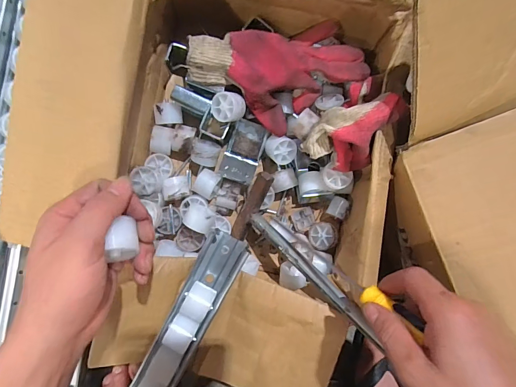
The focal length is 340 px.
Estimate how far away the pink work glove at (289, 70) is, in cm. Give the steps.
Edges: (187, 43), (370, 75)
Physical size ≈ 22.4 cm
Apparent size = sqrt((370 - 187)^2 + (75 - 43)^2) = 186 px
Distance from the camera = focal length * physical size / apparent size = 340 * 22.4 / 186 = 40.9 cm
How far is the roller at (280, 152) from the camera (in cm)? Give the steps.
Edges: (264, 150), (297, 150)
Physical size ≈ 4.2 cm
Apparent size = 297 - 264 = 33 px
Distance from the camera = focal length * physical size / apparent size = 340 * 4.2 / 33 = 43.3 cm
